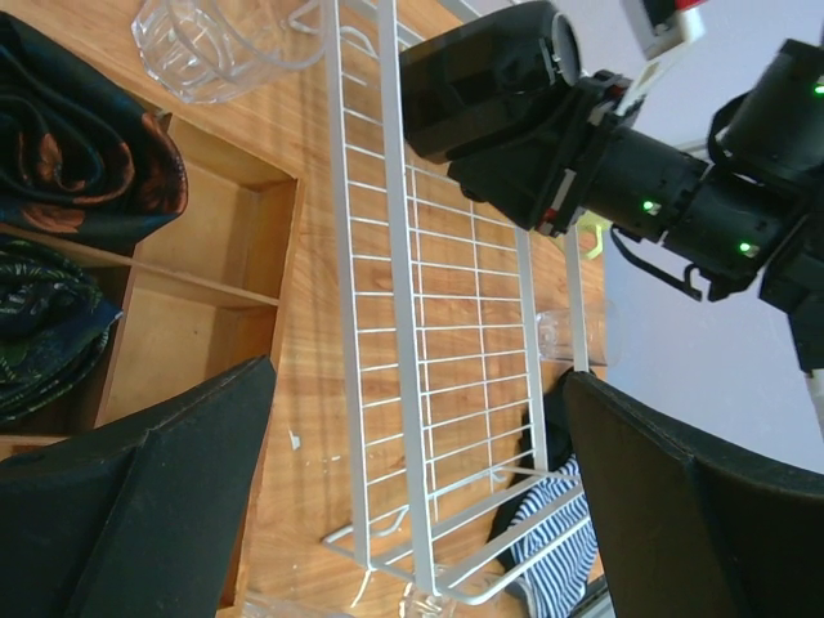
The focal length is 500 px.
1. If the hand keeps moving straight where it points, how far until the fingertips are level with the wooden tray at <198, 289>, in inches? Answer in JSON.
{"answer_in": 4.0}
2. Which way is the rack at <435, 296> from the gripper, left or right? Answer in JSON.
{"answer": "right"}
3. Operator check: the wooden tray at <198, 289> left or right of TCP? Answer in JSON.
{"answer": "left"}
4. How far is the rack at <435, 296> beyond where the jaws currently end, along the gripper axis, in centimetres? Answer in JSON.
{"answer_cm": 22.5}
